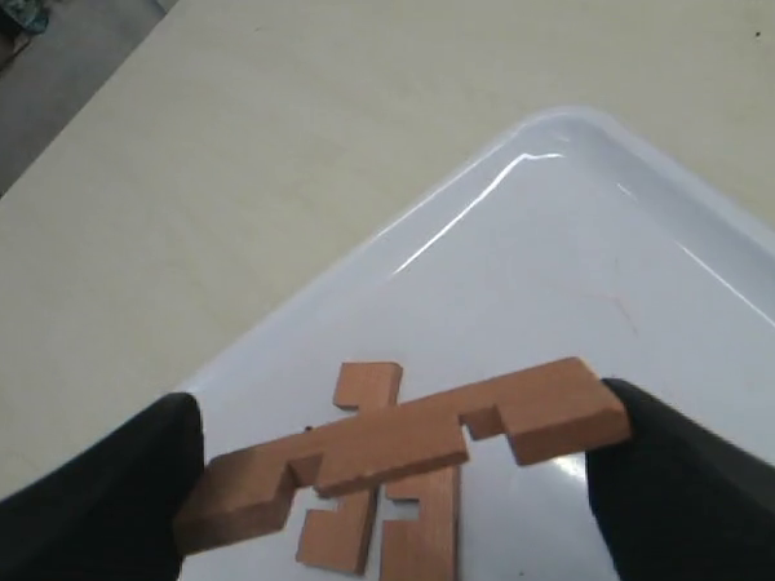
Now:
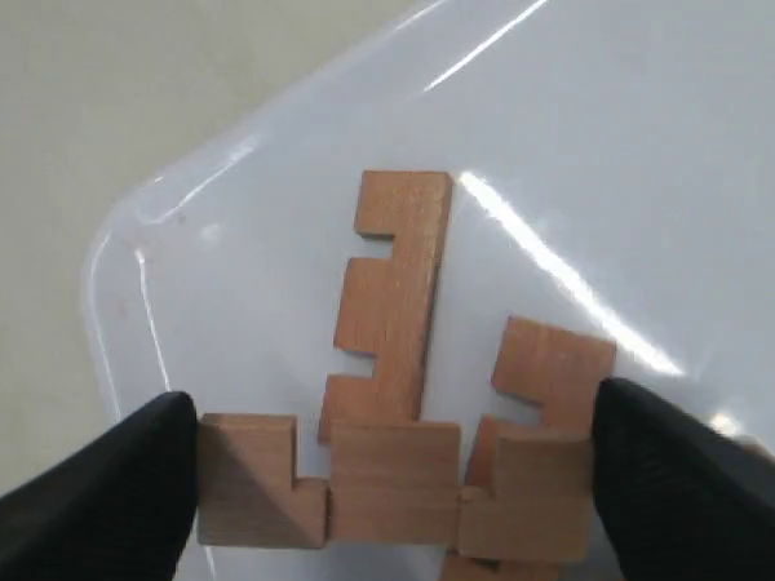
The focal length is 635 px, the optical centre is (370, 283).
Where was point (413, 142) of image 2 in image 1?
[372, 344]
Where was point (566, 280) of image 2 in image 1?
hidden
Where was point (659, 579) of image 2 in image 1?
on the gripper
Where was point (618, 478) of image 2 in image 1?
on the gripper
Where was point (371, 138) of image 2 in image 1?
[345, 345]
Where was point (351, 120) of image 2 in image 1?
[332, 335]
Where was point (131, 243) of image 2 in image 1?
hidden
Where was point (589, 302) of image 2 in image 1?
hidden
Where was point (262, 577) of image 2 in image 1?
out of view
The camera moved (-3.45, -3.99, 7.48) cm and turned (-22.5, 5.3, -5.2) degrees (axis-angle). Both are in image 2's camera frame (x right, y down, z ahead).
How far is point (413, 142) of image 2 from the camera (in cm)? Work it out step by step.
Match in image 1: (372, 344)
Lens distortion: small
Without the rotation = (372, 344) rotated by (22.5, -5.3, 5.2) degrees = (317, 86)
Shift in x = 317 - 413 = -96 px
Pixels from centre = 317 - 370 = -53 px
Depth = (focal length * move right - pixels from centre * move ahead) / shift = (635 * (-3.45) - (-53) * 7.48) / (-96) = (-2190.75 - (-396.44)) / (-96) = -1794.31 / (-96) = 18.7 cm
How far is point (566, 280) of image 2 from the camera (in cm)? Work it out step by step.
Match in image 1: hidden, so can't triangulate
Depth by eye ≈ 16.3 cm
